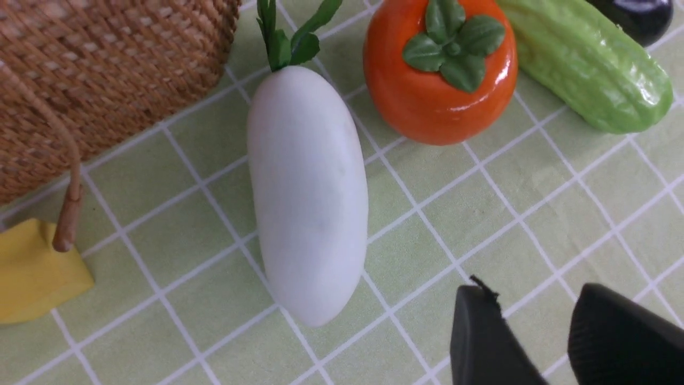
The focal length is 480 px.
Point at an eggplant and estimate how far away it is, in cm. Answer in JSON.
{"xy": [642, 16], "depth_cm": 28.5}
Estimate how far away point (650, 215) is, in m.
0.31
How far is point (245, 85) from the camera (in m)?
0.29
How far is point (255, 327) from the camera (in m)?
0.26
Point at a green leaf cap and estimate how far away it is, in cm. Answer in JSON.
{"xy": [450, 48], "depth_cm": 24.4}
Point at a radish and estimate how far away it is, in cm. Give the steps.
Pixel: (307, 171)
Opposite edges: (289, 40), (327, 322)
Span in pixels = √((327 − 289)² + (322 − 40)²) = 285 px
Real span ≈ 14.4 cm
Distance from the camera = focal length × real span ÷ span in pixels = 480 × 14.4 ÷ 285 = 24.3 cm
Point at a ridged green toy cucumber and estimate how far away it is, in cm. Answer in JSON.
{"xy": [580, 56], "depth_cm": 27.5}
